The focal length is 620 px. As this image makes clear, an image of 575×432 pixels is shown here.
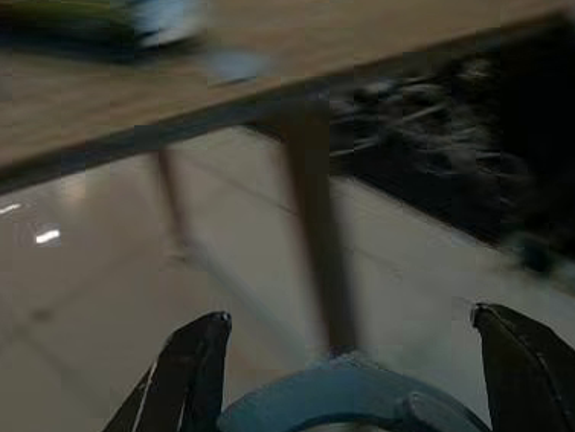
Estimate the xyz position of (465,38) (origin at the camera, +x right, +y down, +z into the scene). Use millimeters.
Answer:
(98, -97, 341)

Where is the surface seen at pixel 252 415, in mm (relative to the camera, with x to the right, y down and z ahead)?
(-5, 31, 96)

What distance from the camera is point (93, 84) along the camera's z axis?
0.277m

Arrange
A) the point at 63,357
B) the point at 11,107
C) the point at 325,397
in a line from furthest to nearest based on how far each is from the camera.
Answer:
1. the point at 63,357
2. the point at 11,107
3. the point at 325,397

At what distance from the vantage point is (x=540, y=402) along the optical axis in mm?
79

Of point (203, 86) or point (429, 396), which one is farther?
point (203, 86)

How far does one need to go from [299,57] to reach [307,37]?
24mm

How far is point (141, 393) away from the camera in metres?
0.083

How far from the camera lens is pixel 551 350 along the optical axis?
86 millimetres

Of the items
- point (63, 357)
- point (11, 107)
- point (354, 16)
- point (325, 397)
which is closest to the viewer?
point (325, 397)

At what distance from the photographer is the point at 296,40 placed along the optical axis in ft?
1.075

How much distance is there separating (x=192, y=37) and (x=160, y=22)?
0.73 inches

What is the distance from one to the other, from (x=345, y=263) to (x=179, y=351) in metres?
0.461

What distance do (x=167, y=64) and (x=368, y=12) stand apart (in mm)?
130

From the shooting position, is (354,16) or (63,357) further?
(63,357)

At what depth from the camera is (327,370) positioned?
99 millimetres

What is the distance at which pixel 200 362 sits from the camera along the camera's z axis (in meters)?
0.089

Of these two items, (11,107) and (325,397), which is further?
(11,107)

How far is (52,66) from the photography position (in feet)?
0.946

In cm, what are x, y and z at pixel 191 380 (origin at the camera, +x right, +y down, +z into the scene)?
(-1.3, 2.2, 8.4)

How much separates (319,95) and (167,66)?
73 millimetres

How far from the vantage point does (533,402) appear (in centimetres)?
8.1

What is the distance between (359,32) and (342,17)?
0.068 ft
